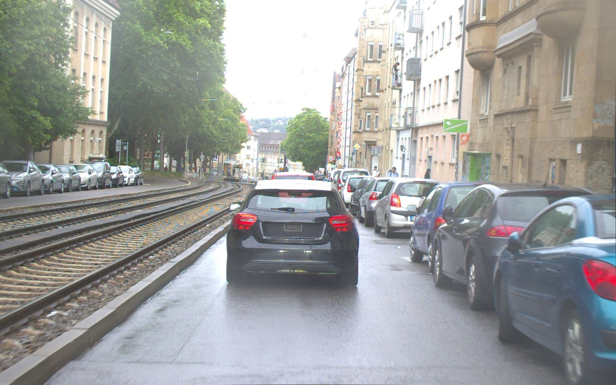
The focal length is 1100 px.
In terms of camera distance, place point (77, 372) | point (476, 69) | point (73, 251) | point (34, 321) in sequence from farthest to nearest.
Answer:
point (476, 69) > point (73, 251) > point (34, 321) > point (77, 372)

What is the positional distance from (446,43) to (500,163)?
66.6 feet

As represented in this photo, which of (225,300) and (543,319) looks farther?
(225,300)

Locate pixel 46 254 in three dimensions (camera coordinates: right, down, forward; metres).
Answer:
(-4.11, 1.03, 17.39)

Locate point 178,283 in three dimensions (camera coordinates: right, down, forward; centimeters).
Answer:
(-173, 128, 1497)

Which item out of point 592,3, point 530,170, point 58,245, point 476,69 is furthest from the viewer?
point 476,69

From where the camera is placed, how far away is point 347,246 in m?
13.9

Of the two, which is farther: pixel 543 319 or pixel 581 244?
pixel 543 319

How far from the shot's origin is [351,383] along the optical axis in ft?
26.7

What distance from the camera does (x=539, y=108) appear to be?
101 ft

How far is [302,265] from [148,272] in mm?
3139

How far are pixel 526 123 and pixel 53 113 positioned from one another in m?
40.4

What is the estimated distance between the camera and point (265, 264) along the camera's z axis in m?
13.9

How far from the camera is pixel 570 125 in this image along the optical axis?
27853mm

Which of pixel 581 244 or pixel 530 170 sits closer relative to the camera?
pixel 581 244

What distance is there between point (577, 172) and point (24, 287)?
53.2 ft

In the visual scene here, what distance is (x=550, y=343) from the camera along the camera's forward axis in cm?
856

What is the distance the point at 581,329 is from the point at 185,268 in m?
8.94

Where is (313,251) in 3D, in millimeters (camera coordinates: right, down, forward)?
(95, 779, 13798)

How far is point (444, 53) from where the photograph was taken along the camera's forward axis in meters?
55.6

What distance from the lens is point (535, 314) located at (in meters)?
9.03

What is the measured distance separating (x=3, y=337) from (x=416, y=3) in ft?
217

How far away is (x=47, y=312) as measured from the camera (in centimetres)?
1115
